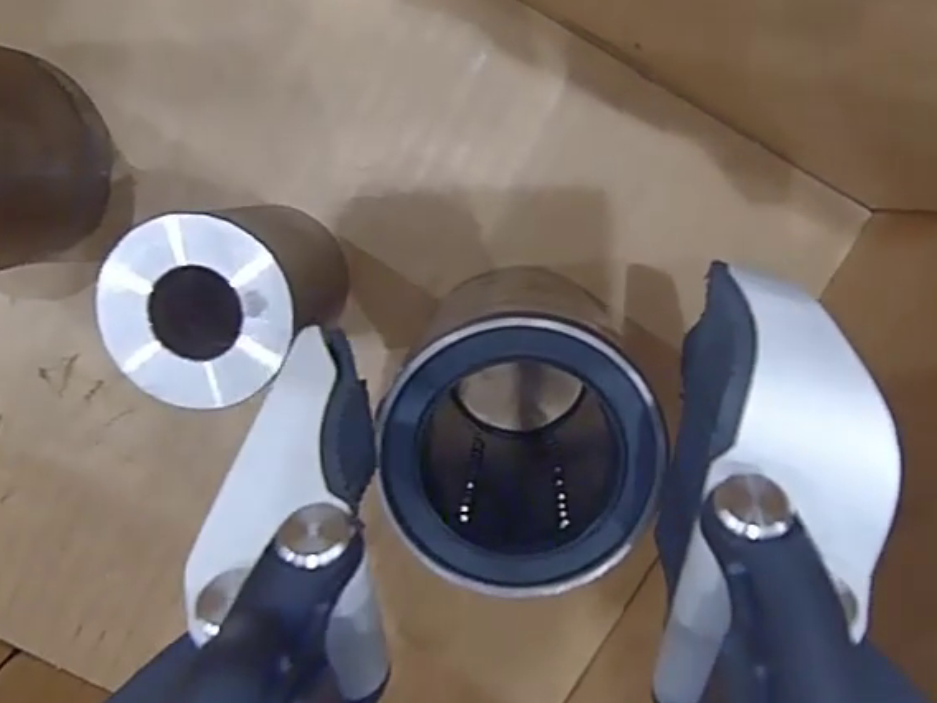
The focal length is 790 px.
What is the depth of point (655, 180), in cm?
19.5
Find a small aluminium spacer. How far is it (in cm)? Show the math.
Pixel: (195, 309)
Endpoints: (215, 213), (229, 407)
Size in the image = √((229 - 215)² + (407 - 213)²) = 195 px
Physical size ≈ 3.8 cm
Depth = focal length × physical size / size in the image = 790 × 3.8 / 195 = 15.4 cm
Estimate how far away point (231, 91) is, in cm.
18.9
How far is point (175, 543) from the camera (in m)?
0.212
